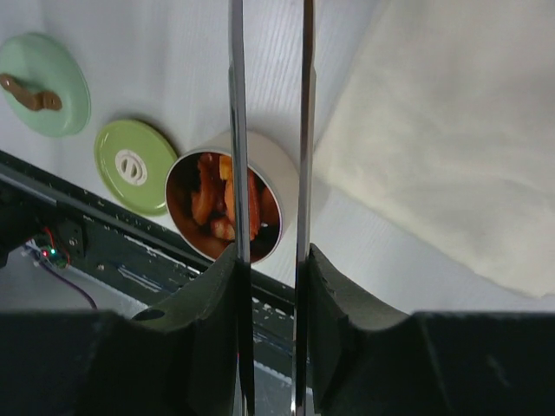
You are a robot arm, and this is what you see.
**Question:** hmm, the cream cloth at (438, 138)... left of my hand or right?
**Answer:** right

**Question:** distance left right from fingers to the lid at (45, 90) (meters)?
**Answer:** left: 0.241 meters

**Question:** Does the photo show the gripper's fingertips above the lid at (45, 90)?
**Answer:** no

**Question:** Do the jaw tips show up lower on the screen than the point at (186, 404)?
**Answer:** no

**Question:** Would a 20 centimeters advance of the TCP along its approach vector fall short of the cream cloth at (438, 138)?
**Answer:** no

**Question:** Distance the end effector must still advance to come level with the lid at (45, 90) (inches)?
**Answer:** about 9.4 inches

